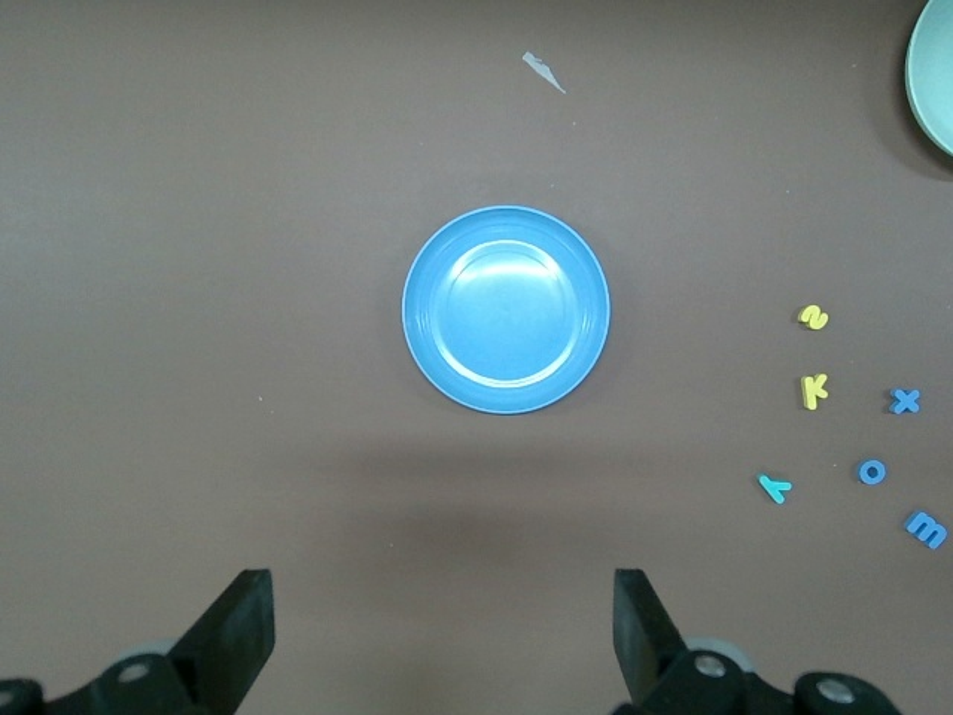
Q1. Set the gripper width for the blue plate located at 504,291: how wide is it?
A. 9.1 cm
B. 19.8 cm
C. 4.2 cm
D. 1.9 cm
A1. B.

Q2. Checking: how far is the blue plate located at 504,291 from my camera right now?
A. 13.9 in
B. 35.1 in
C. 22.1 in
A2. C.

